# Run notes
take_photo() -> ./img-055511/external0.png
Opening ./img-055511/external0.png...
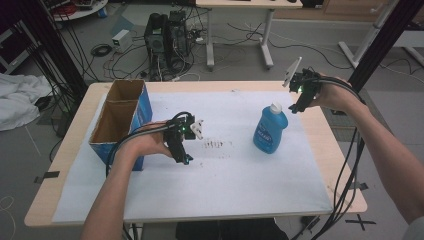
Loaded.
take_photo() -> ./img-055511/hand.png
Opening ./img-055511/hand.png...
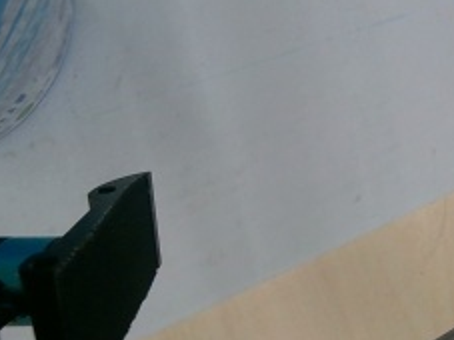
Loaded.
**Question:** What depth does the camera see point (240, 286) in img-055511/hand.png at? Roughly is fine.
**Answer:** Approx. 264 mm

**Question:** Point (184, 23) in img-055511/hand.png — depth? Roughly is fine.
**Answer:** Approx. 236 mm

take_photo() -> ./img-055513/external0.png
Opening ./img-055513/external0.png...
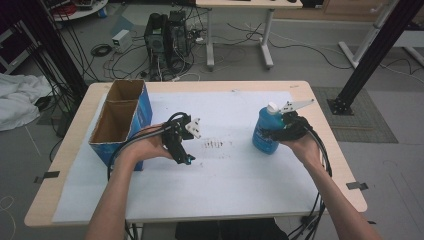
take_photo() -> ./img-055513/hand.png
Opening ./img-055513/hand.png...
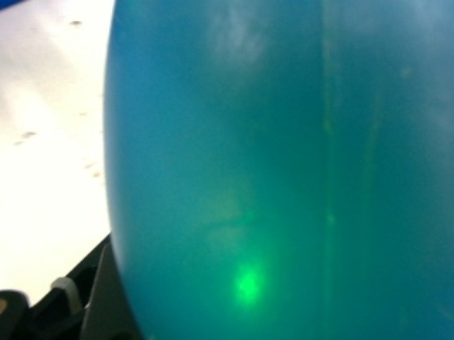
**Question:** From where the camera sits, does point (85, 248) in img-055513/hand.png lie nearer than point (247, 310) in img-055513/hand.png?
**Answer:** No

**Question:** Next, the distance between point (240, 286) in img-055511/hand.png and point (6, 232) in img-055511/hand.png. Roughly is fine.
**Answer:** Approx. 128 mm

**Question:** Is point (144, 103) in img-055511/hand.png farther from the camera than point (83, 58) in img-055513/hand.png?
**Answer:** No

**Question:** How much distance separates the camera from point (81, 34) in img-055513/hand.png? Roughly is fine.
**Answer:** Approx. 320 mm

